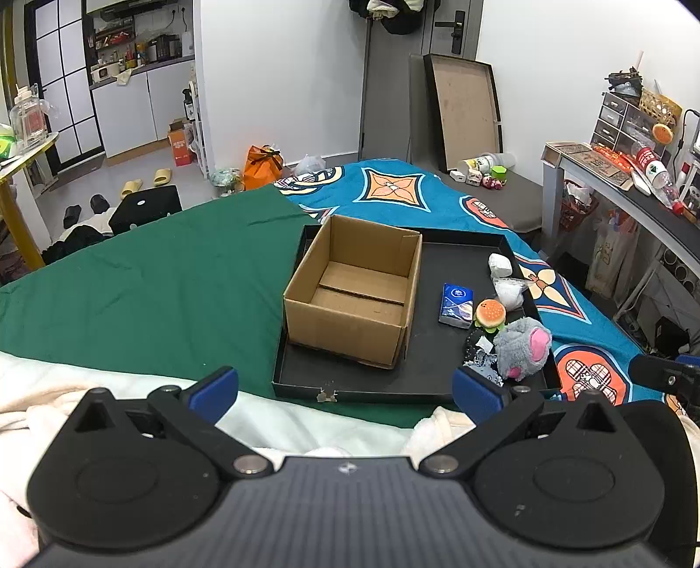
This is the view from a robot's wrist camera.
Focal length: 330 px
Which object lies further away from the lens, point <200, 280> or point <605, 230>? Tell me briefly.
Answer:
Point <605, 230> is farther.
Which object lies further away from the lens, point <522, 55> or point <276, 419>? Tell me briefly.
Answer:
Point <522, 55> is farther.
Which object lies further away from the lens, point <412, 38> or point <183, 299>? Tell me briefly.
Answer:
Point <412, 38> is farther.
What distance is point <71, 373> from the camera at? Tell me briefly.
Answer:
That's 32 cm.
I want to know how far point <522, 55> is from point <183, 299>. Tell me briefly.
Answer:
I'd say 119 cm.
